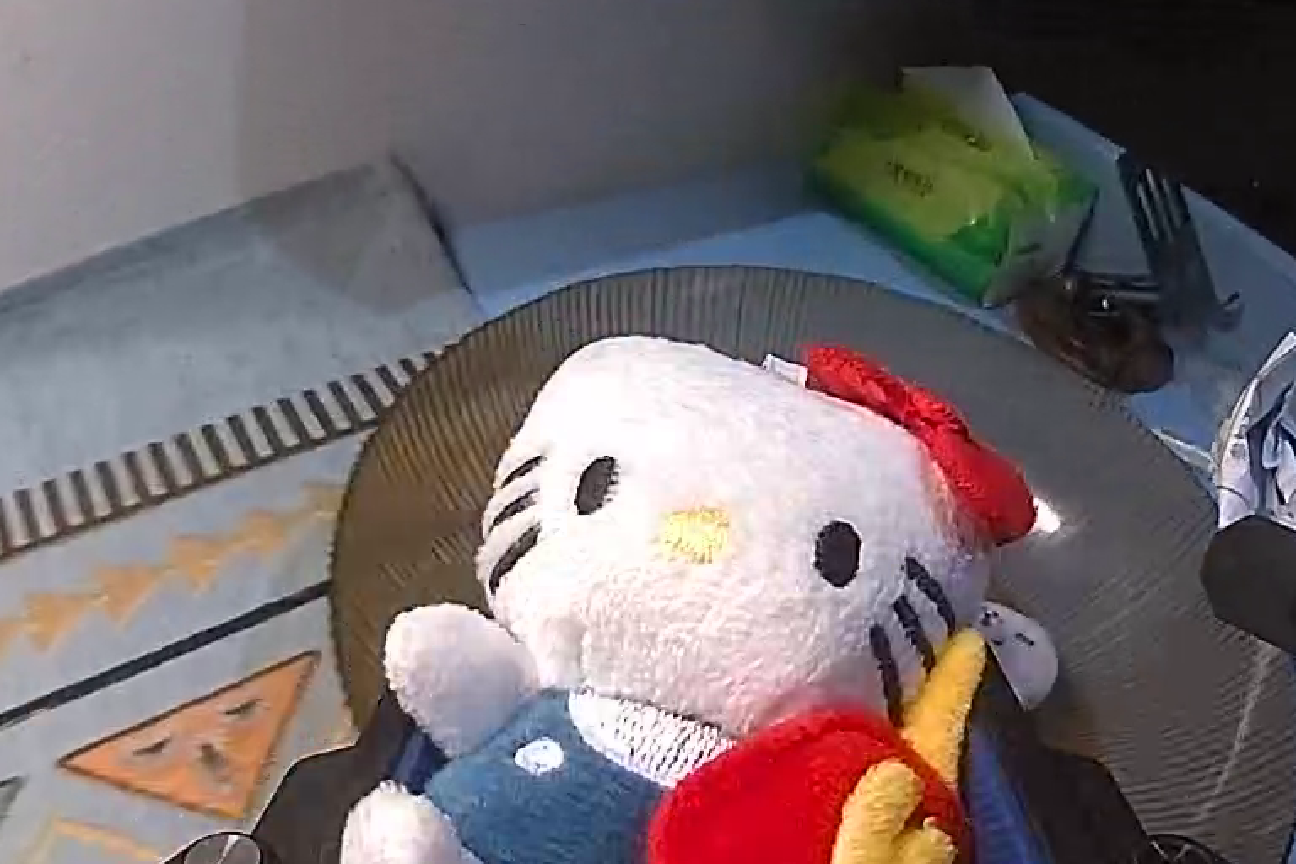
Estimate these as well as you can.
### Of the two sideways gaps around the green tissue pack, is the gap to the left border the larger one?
Yes

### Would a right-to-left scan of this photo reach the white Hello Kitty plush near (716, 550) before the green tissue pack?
No

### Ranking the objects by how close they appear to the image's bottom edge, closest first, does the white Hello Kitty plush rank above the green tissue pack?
Yes

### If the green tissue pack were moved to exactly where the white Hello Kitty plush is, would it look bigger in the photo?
Yes

